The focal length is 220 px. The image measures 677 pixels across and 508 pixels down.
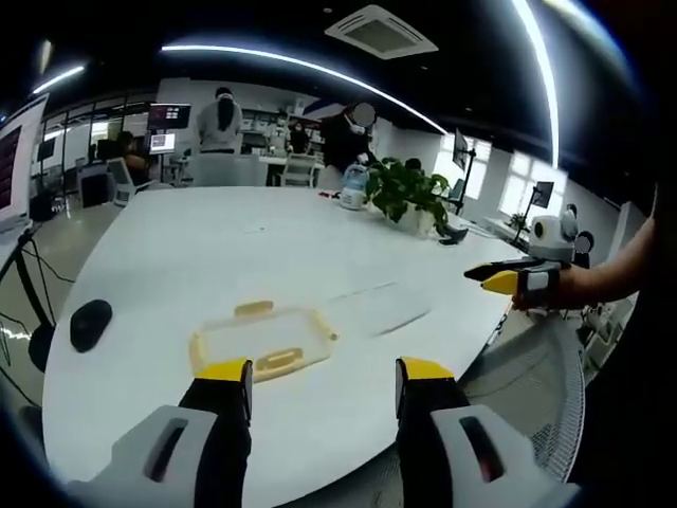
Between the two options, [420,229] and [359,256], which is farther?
[420,229]

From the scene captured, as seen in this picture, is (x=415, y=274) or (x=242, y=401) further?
(x=415, y=274)

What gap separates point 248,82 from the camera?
13.420 ft

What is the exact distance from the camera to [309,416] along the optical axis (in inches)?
7.78

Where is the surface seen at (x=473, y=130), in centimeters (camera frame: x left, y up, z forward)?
(-399.2, 362.3, 477.2)

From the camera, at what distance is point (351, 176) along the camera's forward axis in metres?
1.016

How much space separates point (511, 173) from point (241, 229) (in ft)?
21.276

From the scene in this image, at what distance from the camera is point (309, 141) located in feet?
14.989

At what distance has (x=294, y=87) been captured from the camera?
183.78 inches

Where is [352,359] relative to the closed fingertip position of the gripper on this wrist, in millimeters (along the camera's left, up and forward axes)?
(-28, -91, 162)

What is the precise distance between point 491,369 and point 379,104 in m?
7.007

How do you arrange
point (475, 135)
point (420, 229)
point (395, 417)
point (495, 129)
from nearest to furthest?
point (395, 417), point (420, 229), point (495, 129), point (475, 135)

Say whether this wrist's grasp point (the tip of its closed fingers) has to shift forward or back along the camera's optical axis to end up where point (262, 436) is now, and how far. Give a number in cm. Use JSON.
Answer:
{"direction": "forward", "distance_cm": 3.8}

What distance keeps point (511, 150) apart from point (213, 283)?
6838 millimetres

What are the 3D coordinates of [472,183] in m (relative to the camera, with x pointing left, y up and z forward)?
(-3.907, 2.073, 5.249)

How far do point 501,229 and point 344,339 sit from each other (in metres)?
3.500

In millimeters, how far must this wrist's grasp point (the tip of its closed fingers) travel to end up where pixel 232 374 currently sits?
60

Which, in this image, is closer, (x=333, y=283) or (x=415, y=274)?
(x=333, y=283)

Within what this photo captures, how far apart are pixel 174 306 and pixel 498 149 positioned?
6.957m

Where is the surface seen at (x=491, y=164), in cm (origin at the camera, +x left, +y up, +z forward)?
(-431.4, 253.5, 466.7)

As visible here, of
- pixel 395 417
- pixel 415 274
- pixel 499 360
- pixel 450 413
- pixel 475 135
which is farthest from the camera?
pixel 475 135

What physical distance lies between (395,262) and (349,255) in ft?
0.426

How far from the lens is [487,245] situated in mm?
1110

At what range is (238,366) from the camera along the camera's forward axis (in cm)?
9.0

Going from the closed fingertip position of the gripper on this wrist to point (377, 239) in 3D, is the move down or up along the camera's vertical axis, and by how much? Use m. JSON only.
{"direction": "up", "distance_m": 0.107}

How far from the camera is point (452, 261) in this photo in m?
0.707

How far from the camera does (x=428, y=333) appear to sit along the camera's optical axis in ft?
1.180
